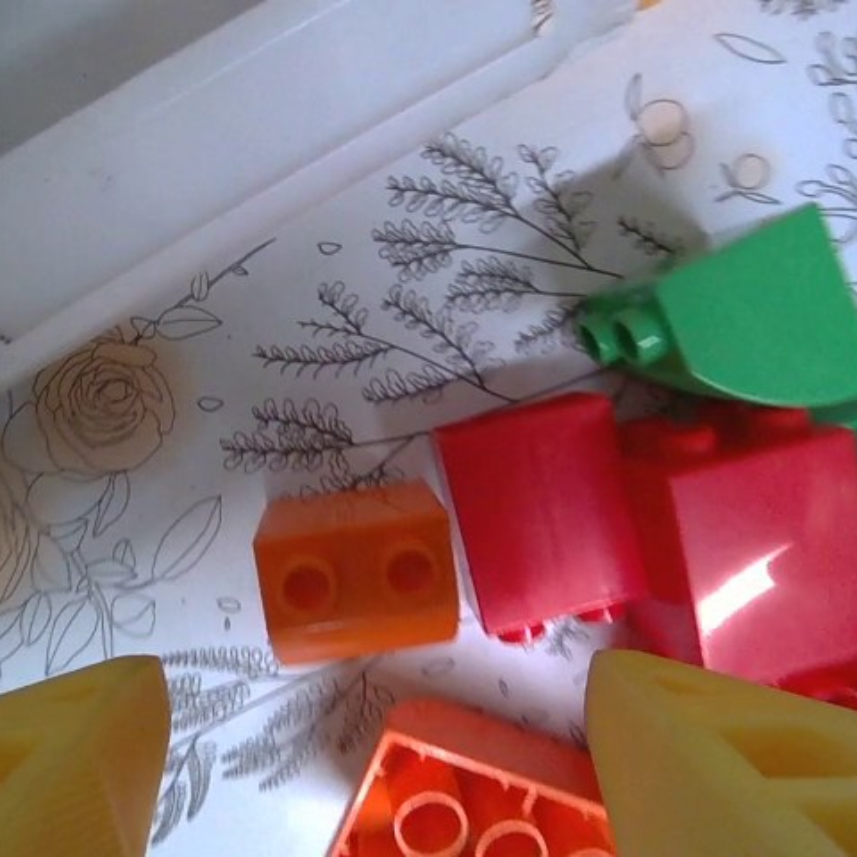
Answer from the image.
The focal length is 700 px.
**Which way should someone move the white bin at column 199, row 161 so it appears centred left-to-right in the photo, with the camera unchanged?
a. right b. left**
a

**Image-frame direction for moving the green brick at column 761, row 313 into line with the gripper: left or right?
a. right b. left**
b

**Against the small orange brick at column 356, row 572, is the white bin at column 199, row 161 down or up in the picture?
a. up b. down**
a

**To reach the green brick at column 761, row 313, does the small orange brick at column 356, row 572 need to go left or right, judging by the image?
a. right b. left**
a

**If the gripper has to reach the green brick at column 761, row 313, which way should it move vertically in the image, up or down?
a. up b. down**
a

